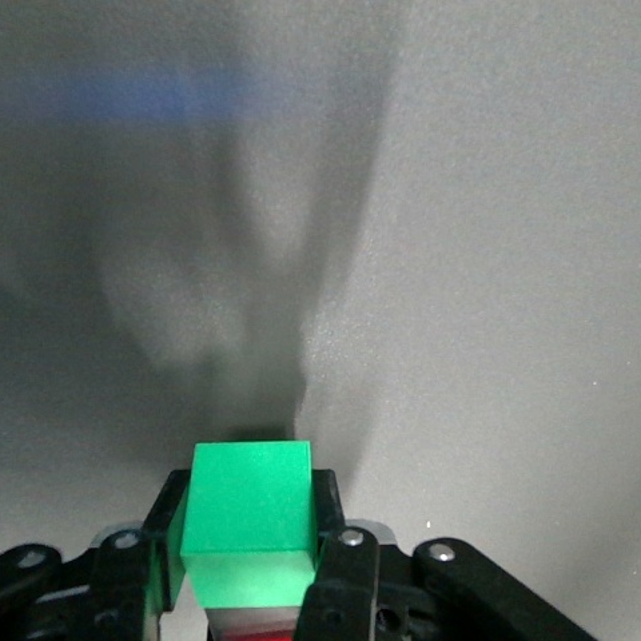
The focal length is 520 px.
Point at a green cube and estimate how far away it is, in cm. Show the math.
Position in the image: (250, 540)
Edge pixels: (246, 442), (250, 606)
Span in pixels = √((250 - 246)² + (606 - 442)²) = 164 px
Real span ≈ 4.4 cm
Depth = focal length × real span / span in pixels = 520 × 4.4 / 164 = 14.0 cm
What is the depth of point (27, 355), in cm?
14.3
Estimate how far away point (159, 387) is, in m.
0.16
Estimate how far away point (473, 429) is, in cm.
18.9
